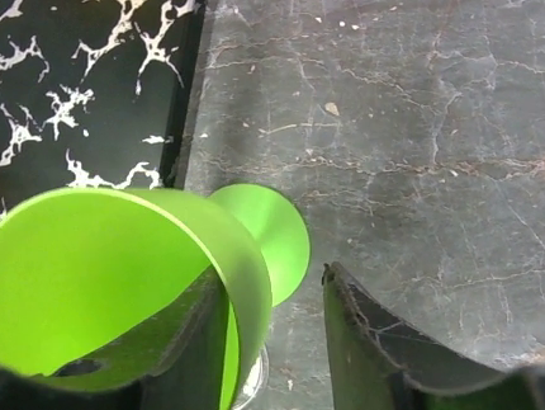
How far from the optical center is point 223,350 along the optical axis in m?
0.133

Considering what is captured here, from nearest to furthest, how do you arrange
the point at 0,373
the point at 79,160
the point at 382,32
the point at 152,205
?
1. the point at 0,373
2. the point at 152,205
3. the point at 382,32
4. the point at 79,160

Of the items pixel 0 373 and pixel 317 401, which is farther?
pixel 317 401

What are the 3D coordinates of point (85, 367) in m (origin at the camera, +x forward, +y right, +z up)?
(0.074, -0.028, -0.025)

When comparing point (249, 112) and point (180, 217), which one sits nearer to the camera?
point (180, 217)

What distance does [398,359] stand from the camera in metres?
0.078

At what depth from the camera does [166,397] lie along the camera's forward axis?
0.225 feet

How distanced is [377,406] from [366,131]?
8.49 inches

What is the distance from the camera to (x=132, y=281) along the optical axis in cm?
19.3

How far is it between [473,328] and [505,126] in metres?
0.108

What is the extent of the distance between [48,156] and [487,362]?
27.9 centimetres

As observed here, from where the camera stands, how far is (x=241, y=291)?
14.2cm

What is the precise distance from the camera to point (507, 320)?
258mm

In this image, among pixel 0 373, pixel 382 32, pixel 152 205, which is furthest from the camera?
pixel 382 32

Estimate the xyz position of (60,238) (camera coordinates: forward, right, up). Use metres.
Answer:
(0.160, -0.068, -0.011)

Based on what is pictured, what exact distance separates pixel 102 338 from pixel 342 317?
4.43 inches

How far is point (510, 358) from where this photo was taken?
258mm

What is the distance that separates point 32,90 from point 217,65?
11.4 centimetres

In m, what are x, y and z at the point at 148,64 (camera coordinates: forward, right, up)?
(0.284, -0.070, 0.080)

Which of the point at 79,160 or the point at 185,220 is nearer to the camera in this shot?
the point at 185,220

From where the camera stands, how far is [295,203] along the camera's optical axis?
0.284 meters

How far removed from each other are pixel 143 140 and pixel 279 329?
0.442ft

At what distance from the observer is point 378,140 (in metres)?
0.272
